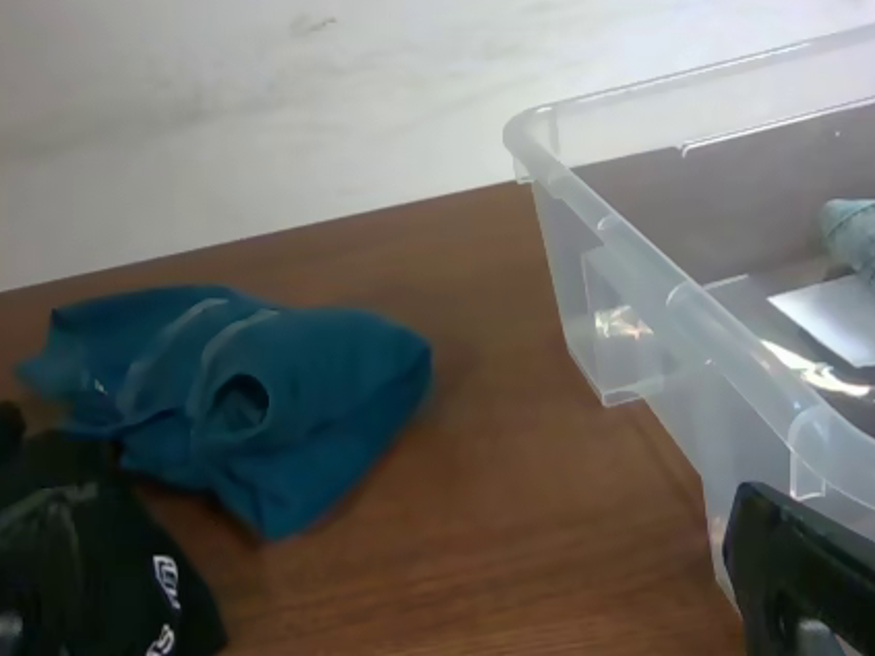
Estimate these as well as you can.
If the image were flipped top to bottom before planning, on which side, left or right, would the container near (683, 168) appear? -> Right.
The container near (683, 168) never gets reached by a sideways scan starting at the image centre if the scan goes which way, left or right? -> Left.
